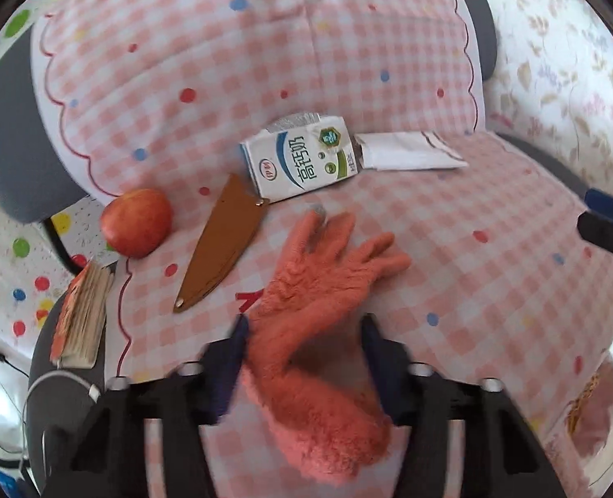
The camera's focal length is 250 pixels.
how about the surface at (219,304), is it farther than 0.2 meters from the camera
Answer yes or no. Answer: No.
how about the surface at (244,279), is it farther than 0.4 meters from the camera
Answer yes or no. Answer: No.
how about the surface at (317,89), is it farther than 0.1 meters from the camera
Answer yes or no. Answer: Yes.
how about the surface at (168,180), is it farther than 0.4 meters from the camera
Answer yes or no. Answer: No.
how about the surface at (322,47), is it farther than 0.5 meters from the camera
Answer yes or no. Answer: No.
